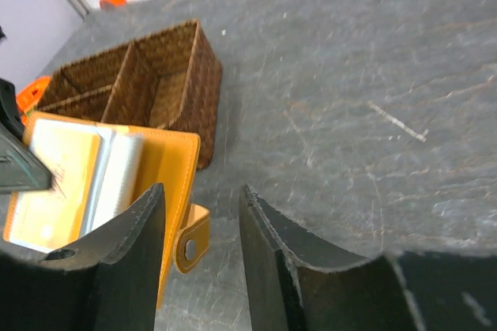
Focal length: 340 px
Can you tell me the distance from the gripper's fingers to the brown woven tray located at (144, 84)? About 14.7 in.
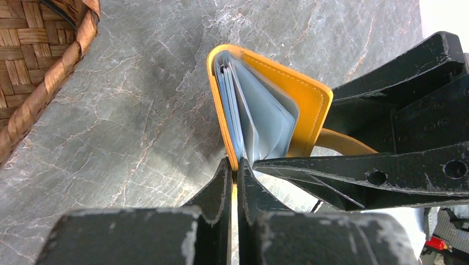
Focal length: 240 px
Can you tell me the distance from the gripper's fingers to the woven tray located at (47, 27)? About 5.4 in.
